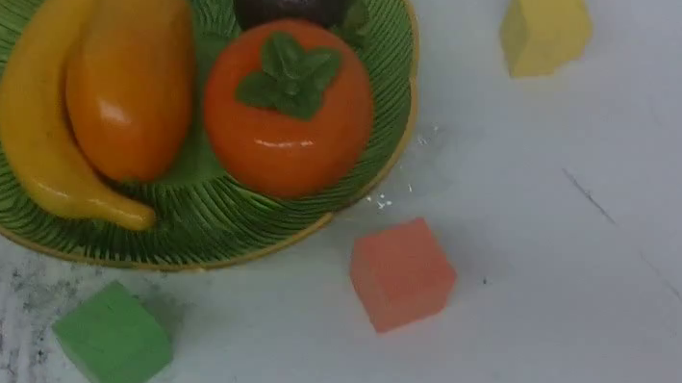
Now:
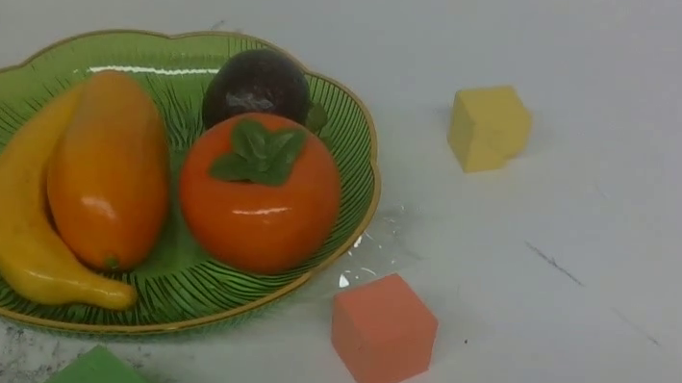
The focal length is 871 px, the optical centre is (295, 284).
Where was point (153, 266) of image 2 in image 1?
[175, 175]
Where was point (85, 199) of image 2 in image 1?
[105, 112]
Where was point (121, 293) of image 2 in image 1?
[140, 217]
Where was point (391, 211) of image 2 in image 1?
[426, 130]
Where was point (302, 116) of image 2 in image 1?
[341, 16]
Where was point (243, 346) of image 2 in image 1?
[260, 273]
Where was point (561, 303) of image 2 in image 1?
[588, 244]
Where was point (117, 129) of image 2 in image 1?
[139, 32]
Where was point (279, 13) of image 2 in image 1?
out of view
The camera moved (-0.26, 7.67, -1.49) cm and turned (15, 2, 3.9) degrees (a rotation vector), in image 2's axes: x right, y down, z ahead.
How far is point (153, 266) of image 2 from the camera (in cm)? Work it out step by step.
In image 1: (175, 175)
Lens distortion: small
With the camera's turn undone = (175, 175) rotated by (-15, -2, -3.9) degrees = (144, 414)
Disparity in y = 414 - 266 = 148 px
Pixels from centre = 414 - 284 = 130 px
Depth = (focal length · move down - pixels from centre · move ahead) / disparity = (871 · 7.67 - 130 · (-1.49)) / 148 = (6680.57 - (-193.7)) / 148 = 6874.27 / 148 = 46.4 cm
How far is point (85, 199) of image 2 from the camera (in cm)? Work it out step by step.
In image 1: (105, 112)
Lens distortion: small
With the camera's turn undone = (105, 112) rotated by (-15, -2, -3.9) degrees = (72, 356)
Disparity in y = 356 - 199 = 157 px
Pixels from centre = 356 - 284 = 72 px
Depth = (focal length · move down - pixels from centre · move ahead) / disparity = (871 · 7.67 - 72 · (-1.49)) / 157 = (6680.57 - (-107.28)) / 157 = 6787.85 / 157 = 43.2 cm
